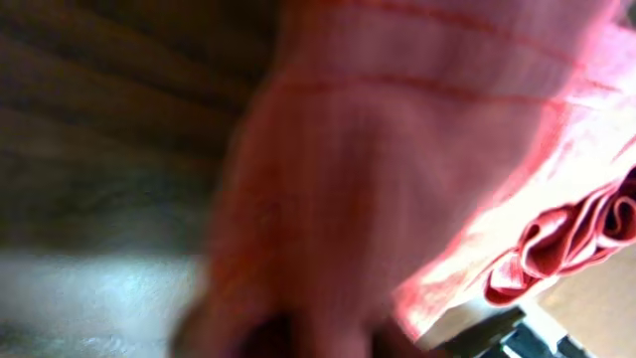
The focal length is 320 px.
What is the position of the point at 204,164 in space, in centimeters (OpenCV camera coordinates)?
(-2.5, -0.3, 6.8)

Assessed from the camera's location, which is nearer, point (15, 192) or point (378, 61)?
point (15, 192)

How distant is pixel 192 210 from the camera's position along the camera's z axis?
7.3 centimetres

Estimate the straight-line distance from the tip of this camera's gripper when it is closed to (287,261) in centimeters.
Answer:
2.1

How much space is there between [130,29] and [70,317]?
6.6cm

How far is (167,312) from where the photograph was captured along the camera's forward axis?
0.089 metres

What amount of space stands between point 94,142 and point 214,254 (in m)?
0.039

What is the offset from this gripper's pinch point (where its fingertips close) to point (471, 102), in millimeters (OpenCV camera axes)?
(51, -59, 11)

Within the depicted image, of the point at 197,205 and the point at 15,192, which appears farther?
the point at 197,205

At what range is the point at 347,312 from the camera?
75 millimetres

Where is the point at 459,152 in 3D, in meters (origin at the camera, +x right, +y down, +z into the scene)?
(0.050, -0.010, 0.116)

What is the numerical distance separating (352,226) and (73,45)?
0.066m

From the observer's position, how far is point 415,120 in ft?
0.302

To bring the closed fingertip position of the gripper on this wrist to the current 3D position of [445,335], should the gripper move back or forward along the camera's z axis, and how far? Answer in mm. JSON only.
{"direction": "forward", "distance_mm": 284}

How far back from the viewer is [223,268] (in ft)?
0.273

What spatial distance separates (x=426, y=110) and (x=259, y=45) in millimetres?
55

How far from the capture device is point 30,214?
0.183 feet

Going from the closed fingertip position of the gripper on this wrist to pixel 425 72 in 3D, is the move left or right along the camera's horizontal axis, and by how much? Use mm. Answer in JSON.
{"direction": "right", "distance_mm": 29}

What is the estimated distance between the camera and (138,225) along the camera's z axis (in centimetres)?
6.8

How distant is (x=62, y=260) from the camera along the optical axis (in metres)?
0.064

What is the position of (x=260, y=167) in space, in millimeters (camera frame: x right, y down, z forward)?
(-14, -3, 73)

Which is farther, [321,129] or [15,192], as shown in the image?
[321,129]

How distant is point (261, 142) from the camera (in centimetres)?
7.1

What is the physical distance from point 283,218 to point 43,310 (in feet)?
0.180
